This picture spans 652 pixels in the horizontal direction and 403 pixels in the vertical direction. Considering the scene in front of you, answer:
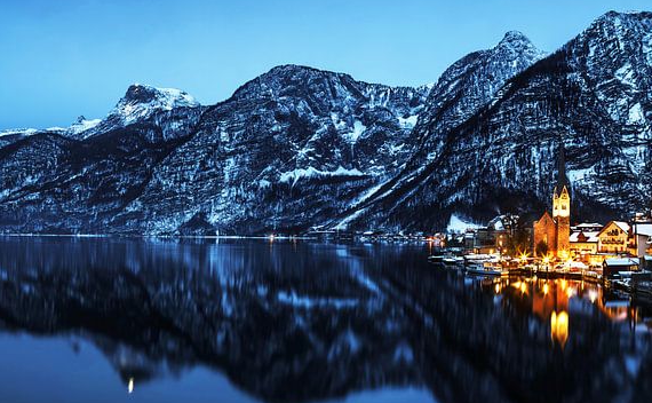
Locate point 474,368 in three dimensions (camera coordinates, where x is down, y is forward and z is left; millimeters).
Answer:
(10224, 41558, -9095)

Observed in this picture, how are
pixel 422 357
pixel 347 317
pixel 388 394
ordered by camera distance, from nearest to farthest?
pixel 388 394, pixel 422 357, pixel 347 317

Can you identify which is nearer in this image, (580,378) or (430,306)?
(580,378)

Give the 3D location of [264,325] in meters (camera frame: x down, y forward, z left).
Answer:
(10.54, 57.73, 5.18)

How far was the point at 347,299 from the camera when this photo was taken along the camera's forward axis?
252ft

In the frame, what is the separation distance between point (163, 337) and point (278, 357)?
41.2ft

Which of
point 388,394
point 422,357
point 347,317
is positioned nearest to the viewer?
point 388,394

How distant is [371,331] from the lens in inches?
2172

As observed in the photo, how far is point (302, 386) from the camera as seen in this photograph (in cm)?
3735

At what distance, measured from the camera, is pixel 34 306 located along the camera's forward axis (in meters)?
71.0

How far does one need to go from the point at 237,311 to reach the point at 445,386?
32775mm

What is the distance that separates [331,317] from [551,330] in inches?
776

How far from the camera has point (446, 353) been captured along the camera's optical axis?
152 feet

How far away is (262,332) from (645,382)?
93.3ft

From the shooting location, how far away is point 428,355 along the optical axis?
149 ft

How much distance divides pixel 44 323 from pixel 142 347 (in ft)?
54.0

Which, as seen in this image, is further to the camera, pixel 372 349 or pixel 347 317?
pixel 347 317

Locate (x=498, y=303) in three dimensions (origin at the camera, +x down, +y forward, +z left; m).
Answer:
(10.92, 72.07, -18.34)

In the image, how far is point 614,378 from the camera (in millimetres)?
38253

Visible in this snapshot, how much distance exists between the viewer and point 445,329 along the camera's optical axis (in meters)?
56.1

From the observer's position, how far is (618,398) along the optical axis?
112 ft

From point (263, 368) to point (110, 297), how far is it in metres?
42.3

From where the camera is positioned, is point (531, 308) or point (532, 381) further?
point (531, 308)
